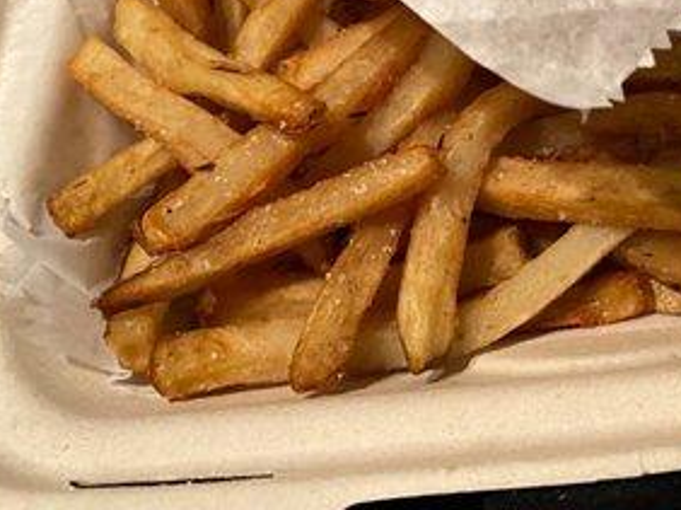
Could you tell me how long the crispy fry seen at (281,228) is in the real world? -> around 6.8 cm
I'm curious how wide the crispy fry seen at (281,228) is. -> around 0.9 cm
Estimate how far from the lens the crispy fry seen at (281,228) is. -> around 33.7 cm
